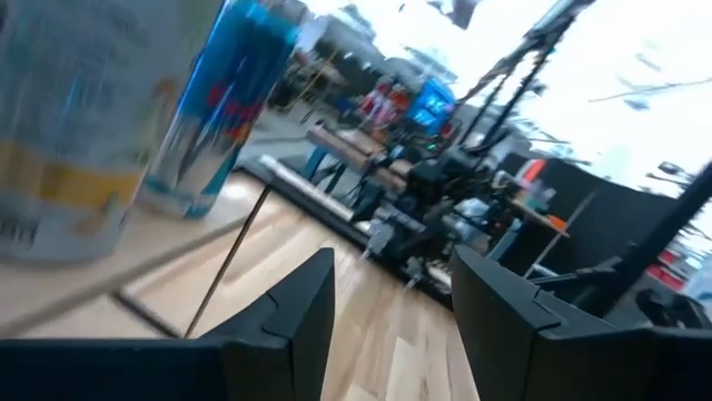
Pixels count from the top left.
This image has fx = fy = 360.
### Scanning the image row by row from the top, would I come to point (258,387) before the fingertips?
No.

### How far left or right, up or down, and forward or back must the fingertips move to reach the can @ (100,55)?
Left: 0.095 m / up: 0.061 m / forward: 0.030 m.

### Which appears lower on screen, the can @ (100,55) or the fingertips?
The fingertips.

